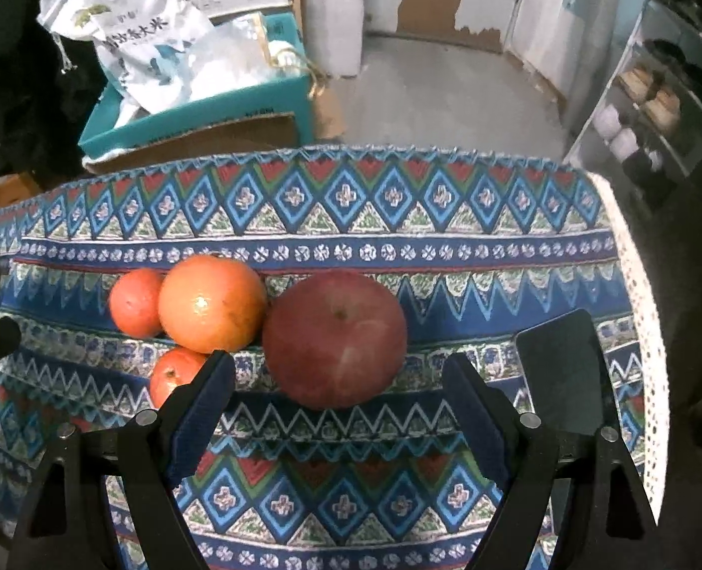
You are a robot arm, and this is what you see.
(1) From the camera's point of view, which is nearer: pixel (430, 220) or the red apple near (334, 340)?
Solution: red apple near (334, 340)
(2) how far pixel (381, 179) from pixel (143, 181)
(in millimeters) A rough figure will do. Leave out the unit.
Solution: 198
(3) Pixel (143, 181) — depth in millimeters? A rough figure will do. Leave out the unit.
Solution: 208
(4) the depth at pixel (509, 165) in millimeters? A rough figure will do. Leave out the unit.
Solution: 222
(5) How far into the scene is pixel (381, 179), counting from the camera in millimeters? A rough figure will do. Leave out the unit.
Solution: 214
(6) Could you estimate how far pixel (90, 136) is from the camera in millimeters? A rough figure will do. Leave out the unit.
Solution: 298
